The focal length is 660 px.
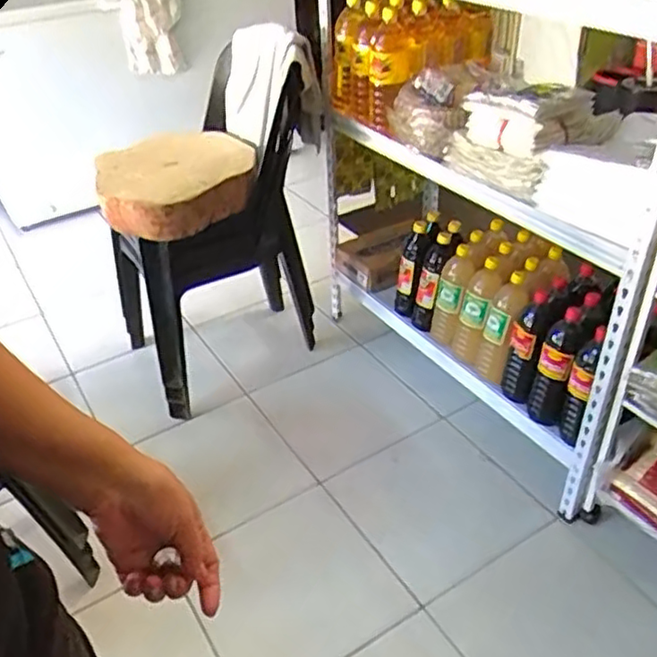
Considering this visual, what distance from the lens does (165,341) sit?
1.597m

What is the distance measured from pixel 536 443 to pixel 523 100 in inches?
28.79

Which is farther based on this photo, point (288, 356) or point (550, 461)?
point (288, 356)

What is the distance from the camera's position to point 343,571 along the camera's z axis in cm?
141.6

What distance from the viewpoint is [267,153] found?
5.218 feet

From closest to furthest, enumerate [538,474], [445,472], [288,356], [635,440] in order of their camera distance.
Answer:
[635,440], [538,474], [445,472], [288,356]

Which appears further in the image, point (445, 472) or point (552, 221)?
point (445, 472)

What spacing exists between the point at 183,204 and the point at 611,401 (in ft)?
3.246

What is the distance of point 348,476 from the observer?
5.783 feet

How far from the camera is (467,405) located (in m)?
1.621

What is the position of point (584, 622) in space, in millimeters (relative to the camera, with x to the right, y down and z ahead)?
(557, 639, 1432)

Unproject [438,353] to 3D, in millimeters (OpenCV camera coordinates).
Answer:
(276, 62, 1661)

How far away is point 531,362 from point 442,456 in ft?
1.225

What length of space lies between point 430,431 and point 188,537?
1254mm

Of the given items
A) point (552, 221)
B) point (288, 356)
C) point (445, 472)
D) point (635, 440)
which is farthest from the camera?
point (288, 356)

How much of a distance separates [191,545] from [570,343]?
3.466 feet

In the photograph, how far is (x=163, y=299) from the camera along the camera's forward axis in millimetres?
1568

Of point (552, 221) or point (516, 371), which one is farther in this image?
point (516, 371)

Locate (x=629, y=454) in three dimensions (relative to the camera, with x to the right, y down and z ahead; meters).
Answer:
(0.614, 0.256, 1.343)

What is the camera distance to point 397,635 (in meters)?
1.302

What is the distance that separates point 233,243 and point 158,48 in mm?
1387

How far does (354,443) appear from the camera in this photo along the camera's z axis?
5.892 ft

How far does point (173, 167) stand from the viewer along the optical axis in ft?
5.124
